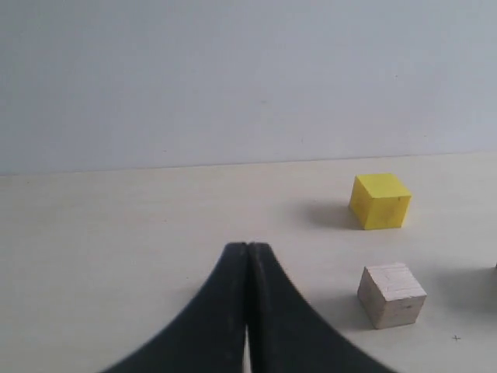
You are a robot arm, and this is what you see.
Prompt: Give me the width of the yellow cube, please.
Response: about 9.1 centimeters

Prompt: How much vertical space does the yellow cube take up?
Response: about 6.2 centimeters

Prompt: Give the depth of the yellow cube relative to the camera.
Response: about 54.5 centimeters

